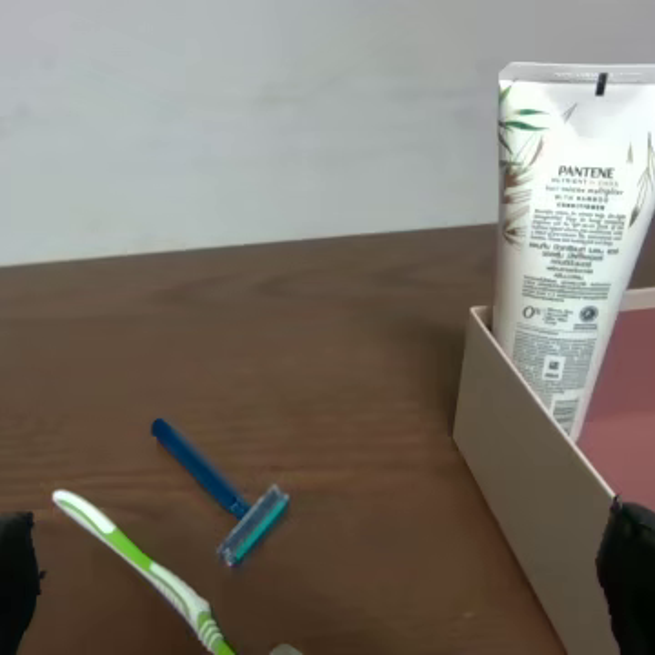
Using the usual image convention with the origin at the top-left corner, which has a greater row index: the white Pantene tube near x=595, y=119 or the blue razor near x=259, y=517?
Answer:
the blue razor
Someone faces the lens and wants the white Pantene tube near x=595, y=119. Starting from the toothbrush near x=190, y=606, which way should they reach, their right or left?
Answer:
left
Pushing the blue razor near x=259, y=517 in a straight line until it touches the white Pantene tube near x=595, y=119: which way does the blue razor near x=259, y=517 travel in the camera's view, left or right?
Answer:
right
